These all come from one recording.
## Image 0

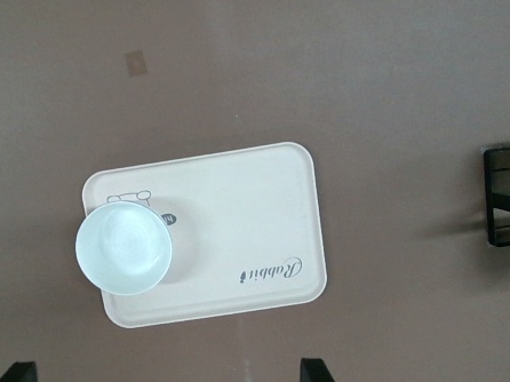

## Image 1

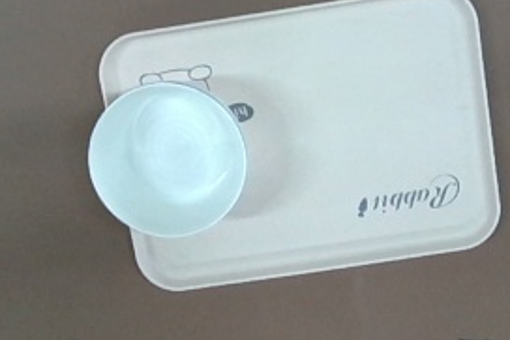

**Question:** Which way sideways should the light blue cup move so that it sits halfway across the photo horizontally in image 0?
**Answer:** right

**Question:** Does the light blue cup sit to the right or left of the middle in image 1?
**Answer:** left

